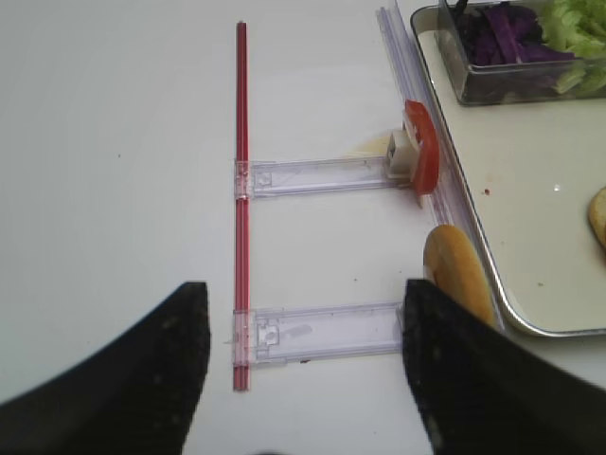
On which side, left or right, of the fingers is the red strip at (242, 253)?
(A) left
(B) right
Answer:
(A) left
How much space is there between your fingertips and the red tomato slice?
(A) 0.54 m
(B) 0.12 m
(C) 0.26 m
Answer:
(C) 0.26 m
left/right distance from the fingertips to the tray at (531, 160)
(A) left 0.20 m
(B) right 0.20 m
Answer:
(B) right 0.20 m
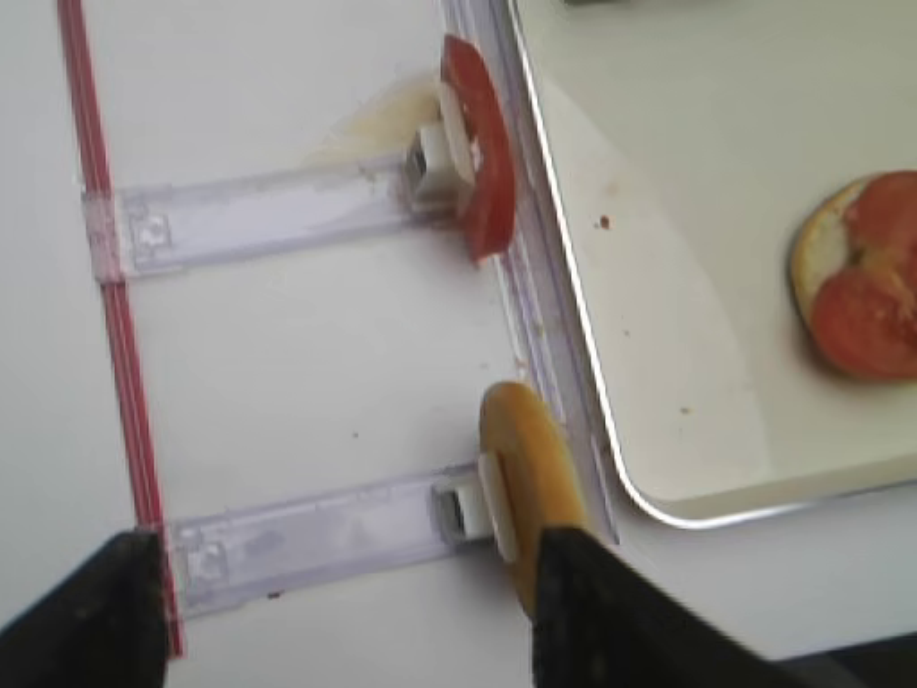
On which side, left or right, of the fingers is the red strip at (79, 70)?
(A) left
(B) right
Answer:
(A) left
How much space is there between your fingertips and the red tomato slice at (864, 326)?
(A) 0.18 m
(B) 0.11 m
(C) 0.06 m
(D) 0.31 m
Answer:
(D) 0.31 m
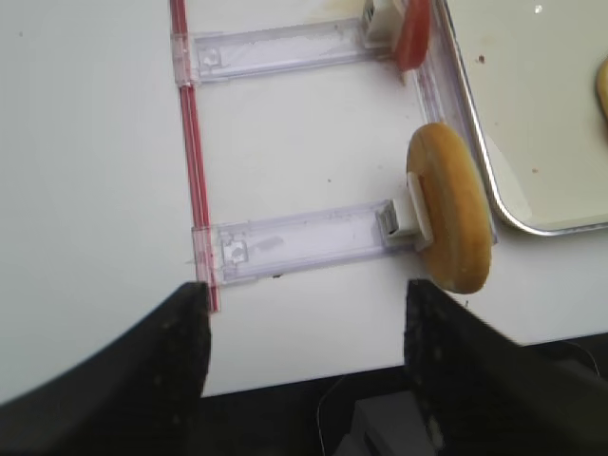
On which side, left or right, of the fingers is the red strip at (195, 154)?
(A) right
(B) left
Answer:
(B) left
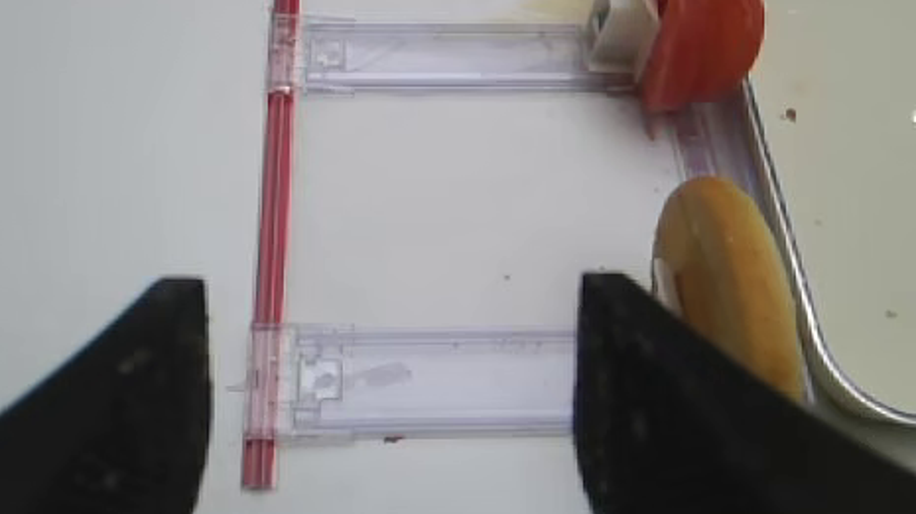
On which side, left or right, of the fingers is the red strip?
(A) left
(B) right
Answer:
(A) left
